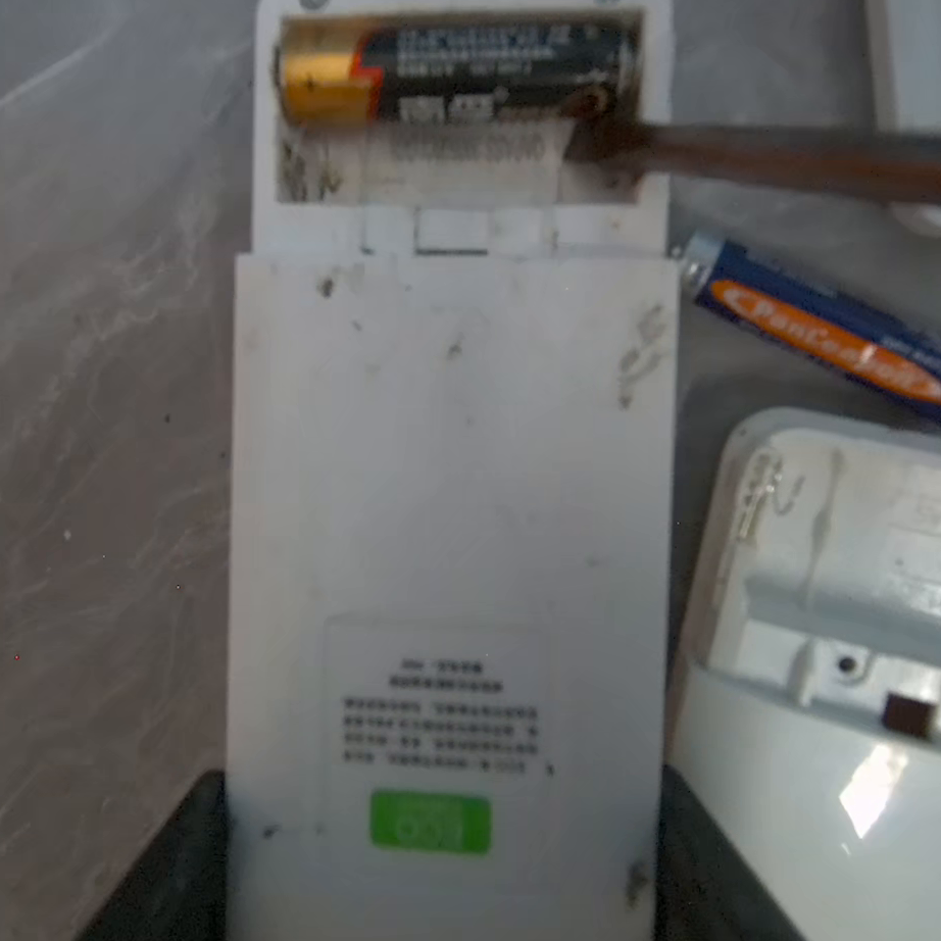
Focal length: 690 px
A list of the two items meant to run from right to left was accidentally written left to right. Which item heads that mistaken list, the blue battery at (792, 312) or the black-and-gold battery at (534, 65)? the black-and-gold battery
If a cloth is pulled across the picture starting from the right edge, which gets covered first: the blue battery at (792, 312) or the black-and-gold battery at (534, 65)? the blue battery
